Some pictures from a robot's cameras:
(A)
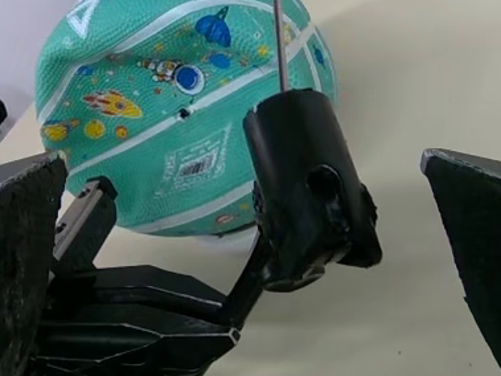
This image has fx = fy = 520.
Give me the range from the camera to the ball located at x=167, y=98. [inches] That's 10.9 inches.
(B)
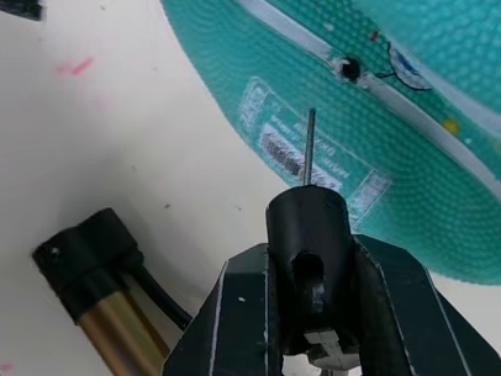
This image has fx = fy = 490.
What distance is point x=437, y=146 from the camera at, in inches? 5.1 inches from the camera.
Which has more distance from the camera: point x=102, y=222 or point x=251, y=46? Point x=102, y=222, I'd say.
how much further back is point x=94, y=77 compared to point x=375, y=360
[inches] My estimate is 7.6 inches.
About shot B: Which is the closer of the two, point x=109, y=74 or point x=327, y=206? That would be point x=327, y=206.
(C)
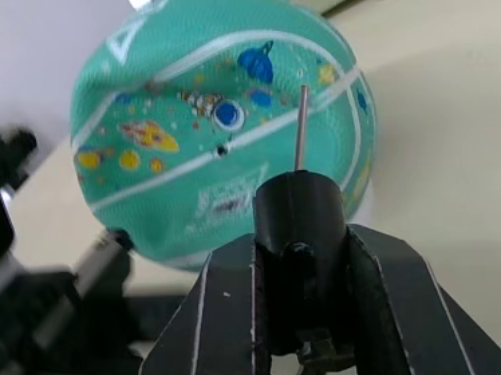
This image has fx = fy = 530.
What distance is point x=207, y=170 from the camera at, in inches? It's 11.3 inches away.
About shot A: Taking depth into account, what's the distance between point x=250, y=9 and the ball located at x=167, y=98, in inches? Roughly 2.7 inches.
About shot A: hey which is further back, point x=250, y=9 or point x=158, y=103 Point x=158, y=103, it's more distant.
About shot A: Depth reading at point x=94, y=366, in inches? I'd say 6.1 inches.
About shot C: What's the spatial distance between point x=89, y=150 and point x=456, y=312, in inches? Straight line: 10.1 inches.
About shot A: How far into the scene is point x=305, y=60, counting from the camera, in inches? Close to 9.4 inches.
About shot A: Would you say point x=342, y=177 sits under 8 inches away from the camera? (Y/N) Y
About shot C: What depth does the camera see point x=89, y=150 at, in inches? Approximately 11.6 inches.
